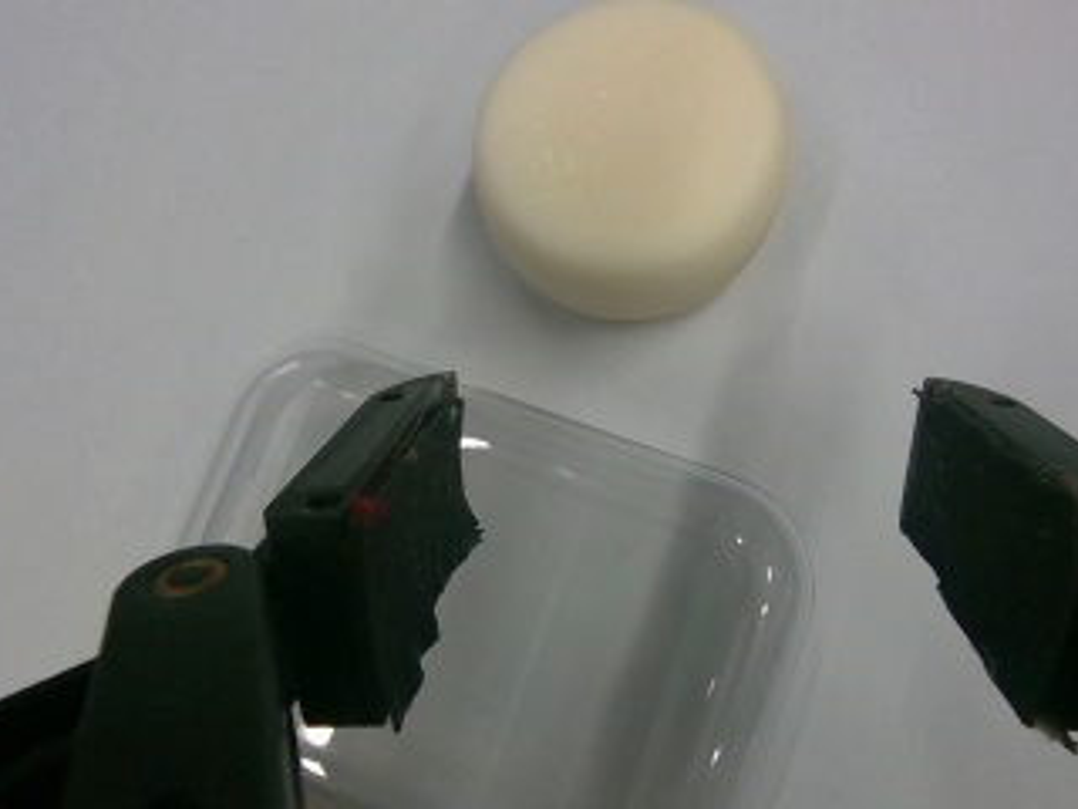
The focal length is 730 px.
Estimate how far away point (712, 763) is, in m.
0.156
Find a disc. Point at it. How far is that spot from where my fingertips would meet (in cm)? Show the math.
Where the fingertips would meet: pixel (682, 453), depth ≈ 11.4 cm
Disc: pixel (631, 156), depth ≈ 14.2 cm
Ahead = object depth - fingertip depth = 14.2 - 11.4 = 2.8 cm
Right of the fingertips ≈ -0.7 cm
Down from the fingertips ≈ -5.6 cm
Total distance = √(ahead² + right² + down²) = √(2.8² + (-0.7)² + (-5.6)²) = 6.3 cm
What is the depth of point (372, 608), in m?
0.070
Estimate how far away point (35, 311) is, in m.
0.195
